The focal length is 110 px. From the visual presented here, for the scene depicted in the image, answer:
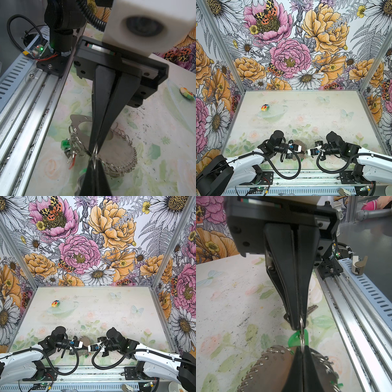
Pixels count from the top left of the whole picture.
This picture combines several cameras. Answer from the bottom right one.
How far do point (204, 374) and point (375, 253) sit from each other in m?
0.537

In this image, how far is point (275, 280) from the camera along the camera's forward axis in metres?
0.122

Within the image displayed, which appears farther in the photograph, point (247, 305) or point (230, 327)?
point (247, 305)

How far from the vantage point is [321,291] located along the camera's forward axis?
297mm

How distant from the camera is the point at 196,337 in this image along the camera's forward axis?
0.290 meters

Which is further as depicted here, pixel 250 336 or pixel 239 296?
pixel 239 296

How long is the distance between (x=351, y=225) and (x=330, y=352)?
605mm

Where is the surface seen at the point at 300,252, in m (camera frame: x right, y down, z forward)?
(0.005, -0.031, 0.087)

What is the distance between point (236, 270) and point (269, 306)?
27.4cm

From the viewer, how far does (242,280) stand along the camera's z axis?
0.414 metres

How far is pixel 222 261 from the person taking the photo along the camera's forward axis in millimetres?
567

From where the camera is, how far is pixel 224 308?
338 mm

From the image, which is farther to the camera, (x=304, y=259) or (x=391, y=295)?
(x=391, y=295)

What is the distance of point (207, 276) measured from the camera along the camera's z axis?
0.498 m

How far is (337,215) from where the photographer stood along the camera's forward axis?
104mm

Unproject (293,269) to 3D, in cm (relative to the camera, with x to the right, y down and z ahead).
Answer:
(0.0, -1.8, 8.7)

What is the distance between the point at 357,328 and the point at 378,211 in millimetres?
632

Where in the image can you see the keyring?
(269, 367)

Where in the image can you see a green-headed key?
(294, 339)
